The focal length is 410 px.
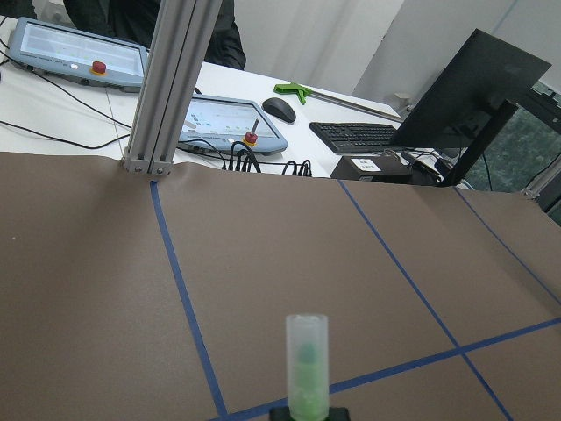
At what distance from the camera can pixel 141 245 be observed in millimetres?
518

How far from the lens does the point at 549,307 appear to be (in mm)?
829

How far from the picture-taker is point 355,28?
2.330m

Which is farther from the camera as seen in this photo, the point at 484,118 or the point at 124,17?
the point at 124,17

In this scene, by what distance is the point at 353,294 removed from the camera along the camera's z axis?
61.5cm

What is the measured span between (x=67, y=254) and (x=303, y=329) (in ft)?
1.334

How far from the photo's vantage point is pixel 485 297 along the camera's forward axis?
2.486 feet

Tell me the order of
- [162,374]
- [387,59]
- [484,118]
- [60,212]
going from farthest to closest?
[387,59], [484,118], [60,212], [162,374]

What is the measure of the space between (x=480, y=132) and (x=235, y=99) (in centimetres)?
70.0

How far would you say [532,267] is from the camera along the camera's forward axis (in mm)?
935

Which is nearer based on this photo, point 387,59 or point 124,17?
point 124,17

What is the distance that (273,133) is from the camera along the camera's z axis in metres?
1.056

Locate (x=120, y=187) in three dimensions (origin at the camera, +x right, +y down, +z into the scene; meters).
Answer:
(-0.227, -0.035, 0.576)

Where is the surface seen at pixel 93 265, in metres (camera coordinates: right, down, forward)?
(-0.215, 0.061, 0.468)

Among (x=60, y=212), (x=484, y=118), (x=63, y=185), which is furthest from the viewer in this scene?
(x=484, y=118)

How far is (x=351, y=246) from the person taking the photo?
0.703 m

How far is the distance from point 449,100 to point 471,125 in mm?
206

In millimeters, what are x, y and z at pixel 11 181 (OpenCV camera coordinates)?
(-336, -38, 507)

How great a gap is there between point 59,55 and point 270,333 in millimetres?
814

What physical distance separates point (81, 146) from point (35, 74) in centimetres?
25.2

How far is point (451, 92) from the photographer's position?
100.5cm

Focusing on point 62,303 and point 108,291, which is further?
point 108,291

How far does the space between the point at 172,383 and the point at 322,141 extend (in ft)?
3.042
